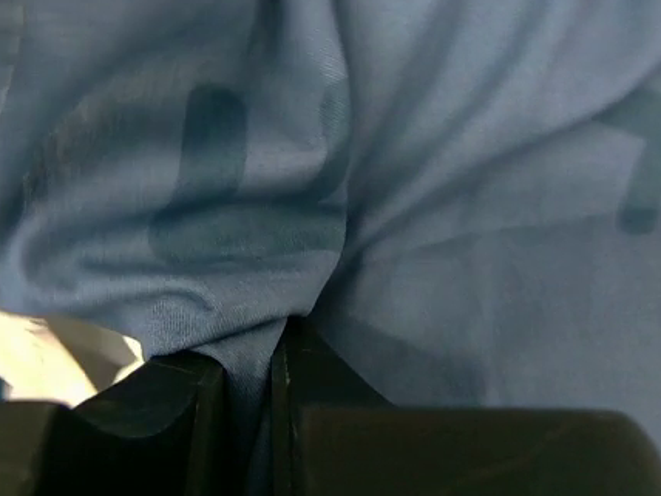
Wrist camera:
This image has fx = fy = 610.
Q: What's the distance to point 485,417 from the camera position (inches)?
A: roughly 1.4 inches
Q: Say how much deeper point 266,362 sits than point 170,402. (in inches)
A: roughly 0.9 inches
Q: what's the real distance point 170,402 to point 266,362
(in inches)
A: roughly 1.0 inches
